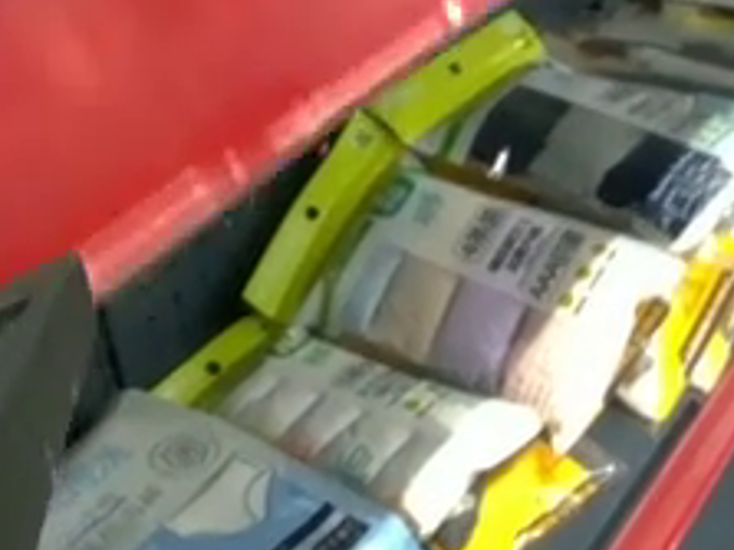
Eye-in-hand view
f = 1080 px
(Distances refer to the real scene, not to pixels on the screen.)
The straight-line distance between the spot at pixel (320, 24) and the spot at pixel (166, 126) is 33mm.
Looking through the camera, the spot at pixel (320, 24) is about 166mm away.
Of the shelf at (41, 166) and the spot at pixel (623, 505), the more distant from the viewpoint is the spot at pixel (623, 505).
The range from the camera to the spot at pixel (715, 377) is 634mm.
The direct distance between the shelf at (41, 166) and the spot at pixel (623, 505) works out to 495mm.
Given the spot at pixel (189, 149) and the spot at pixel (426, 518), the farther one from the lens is the spot at pixel (426, 518).
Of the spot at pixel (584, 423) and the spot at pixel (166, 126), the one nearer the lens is the spot at pixel (166, 126).
